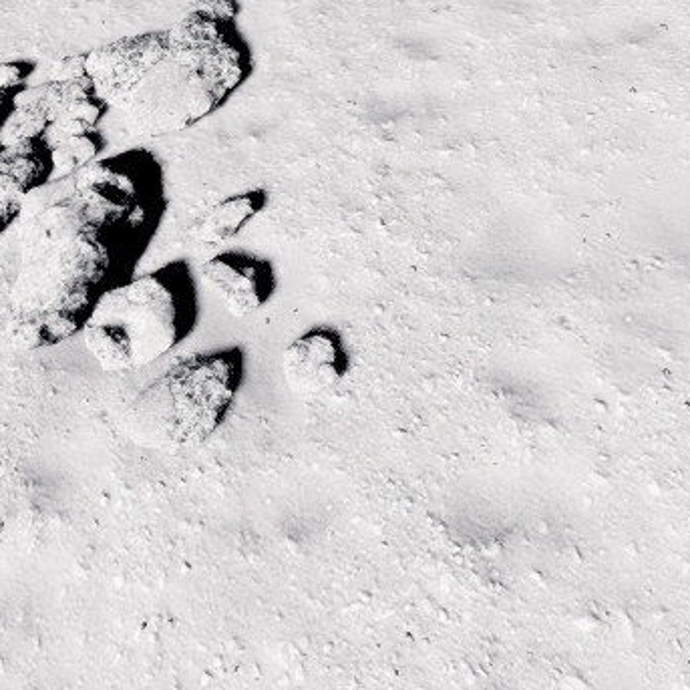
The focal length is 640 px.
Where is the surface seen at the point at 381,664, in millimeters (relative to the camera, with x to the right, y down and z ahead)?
(209, 2244, 5045)

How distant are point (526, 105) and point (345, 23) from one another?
2.54m

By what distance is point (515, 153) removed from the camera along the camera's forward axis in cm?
666

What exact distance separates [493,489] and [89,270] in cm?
412

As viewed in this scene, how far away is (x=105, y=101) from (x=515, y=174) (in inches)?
196

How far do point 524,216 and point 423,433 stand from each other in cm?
235

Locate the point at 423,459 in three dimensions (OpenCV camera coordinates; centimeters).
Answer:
(59, 89, 556)

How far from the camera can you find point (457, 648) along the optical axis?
5058mm

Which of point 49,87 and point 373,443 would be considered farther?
point 49,87

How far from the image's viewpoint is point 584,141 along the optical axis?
6.64 meters

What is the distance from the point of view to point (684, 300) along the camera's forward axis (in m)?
5.92

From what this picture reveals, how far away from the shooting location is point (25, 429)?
5.91 metres

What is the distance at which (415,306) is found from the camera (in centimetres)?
609

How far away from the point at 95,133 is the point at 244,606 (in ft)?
18.2

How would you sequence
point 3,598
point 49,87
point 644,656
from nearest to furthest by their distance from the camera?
point 644,656
point 3,598
point 49,87

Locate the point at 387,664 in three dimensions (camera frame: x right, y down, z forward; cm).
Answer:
(25, 224, 504)

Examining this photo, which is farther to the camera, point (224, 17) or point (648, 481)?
point (224, 17)

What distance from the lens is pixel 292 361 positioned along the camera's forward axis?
5.84 m

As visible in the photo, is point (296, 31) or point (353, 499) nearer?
point (353, 499)

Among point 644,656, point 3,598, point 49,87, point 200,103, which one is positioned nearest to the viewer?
point 644,656

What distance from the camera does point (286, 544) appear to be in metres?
5.39

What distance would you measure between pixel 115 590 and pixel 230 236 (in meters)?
3.42

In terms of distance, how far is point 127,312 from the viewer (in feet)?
19.9
